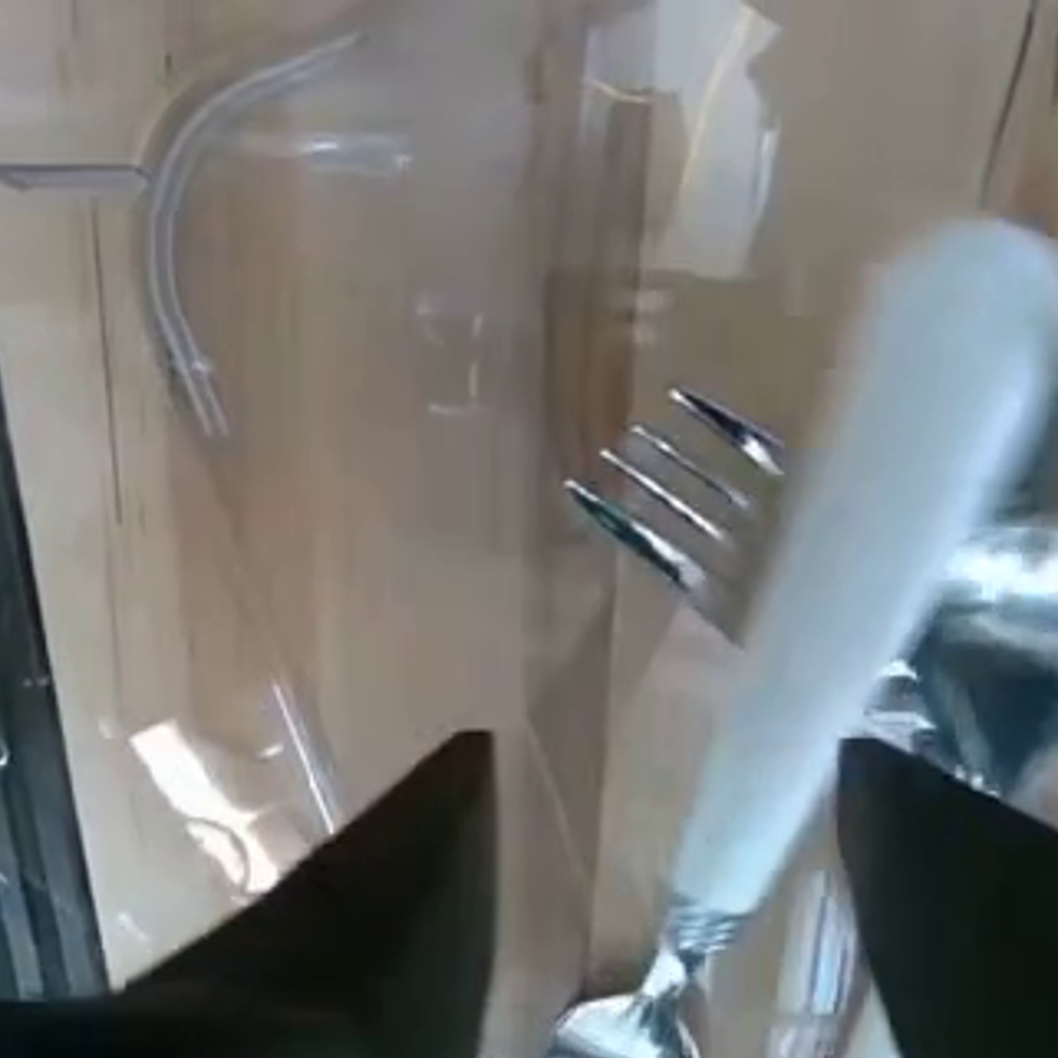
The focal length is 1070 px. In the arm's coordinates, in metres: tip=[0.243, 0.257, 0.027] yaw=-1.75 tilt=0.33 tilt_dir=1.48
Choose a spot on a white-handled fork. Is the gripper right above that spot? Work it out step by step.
White-handled fork: at (855, 627)
Going straight down, the gripper lands at: (737, 685)
Offset right in the picture ≈ 0.012 m
Offset up in the picture ≈ 0.010 m
Picture right, in the arm's axes = (cos(yaw), sin(yaw)) = (cos(-1.75), sin(-1.75)) = (-0.178, -0.984)
Picture up, in the arm's axes = (-sin(yaw), cos(yaw)) = (0.984, -0.178)
Move = offset right · picture right + offset up · picture up = 0.012 · (-0.178, -0.984) + 0.010 · (0.984, -0.178) = (0.008, -0.014) m
New position = tip + move = (0.243, 0.257) + (0.008, -0.014) = (0.251, 0.243) m
Length of the move = √(0.008² + (-0.014)²) = 0.016 m
Lined up (within 0.02 m)? 0.016 < 0.02, so yes
